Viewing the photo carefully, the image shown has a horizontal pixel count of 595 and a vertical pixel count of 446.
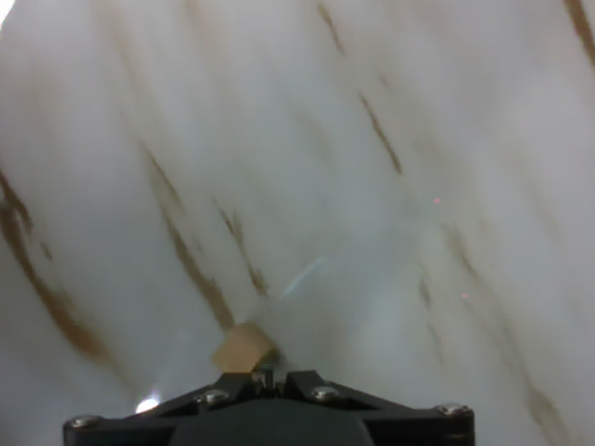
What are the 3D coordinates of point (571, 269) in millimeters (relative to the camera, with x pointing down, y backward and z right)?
(20, -255, 118)

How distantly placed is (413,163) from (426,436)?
6.47 inches

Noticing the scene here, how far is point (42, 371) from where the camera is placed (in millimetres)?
291

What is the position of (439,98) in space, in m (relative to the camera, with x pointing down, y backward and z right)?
(-0.056, -0.260, 0.063)

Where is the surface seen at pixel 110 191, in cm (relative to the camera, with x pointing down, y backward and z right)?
(-1.5, -28.3, -9.2)

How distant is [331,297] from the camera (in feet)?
0.885

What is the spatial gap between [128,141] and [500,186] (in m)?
0.175

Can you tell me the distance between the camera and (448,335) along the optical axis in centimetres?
26.3

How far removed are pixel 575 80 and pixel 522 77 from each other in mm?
21

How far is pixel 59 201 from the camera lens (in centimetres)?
28.7

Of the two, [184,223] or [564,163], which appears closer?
[564,163]

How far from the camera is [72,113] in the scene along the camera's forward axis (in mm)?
284

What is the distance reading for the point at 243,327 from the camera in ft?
0.906

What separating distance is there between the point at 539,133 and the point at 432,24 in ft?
0.218

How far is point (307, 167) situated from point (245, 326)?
0.266 ft

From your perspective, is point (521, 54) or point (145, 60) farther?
point (145, 60)

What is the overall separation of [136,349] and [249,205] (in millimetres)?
91

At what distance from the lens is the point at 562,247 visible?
25.5 centimetres

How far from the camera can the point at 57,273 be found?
0.946 feet

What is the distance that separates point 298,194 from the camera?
0.887 feet

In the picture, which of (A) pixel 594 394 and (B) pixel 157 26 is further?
(B) pixel 157 26
